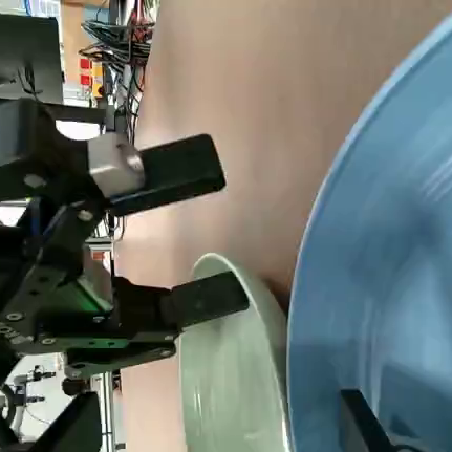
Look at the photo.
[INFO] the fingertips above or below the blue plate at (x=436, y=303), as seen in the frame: below
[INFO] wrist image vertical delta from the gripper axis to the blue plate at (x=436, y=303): 0.04 meters up
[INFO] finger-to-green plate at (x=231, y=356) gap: 0.14 meters
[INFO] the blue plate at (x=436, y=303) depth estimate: 0.12 meters
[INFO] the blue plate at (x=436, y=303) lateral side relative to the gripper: right
